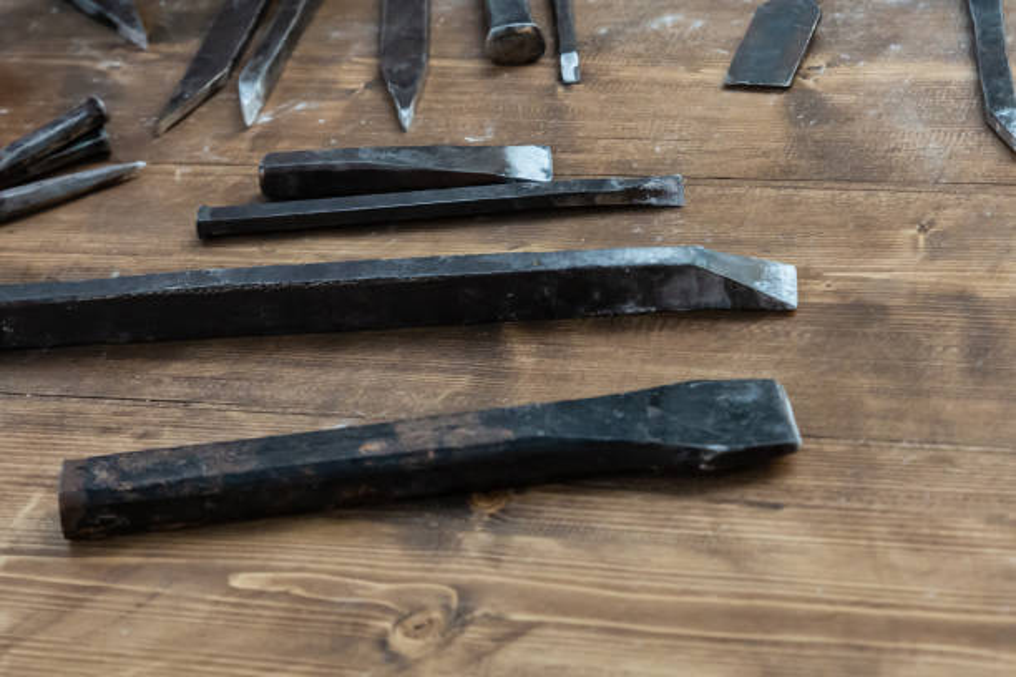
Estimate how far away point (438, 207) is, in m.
0.77
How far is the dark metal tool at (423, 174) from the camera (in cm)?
78.3
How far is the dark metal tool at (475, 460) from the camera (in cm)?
65.2
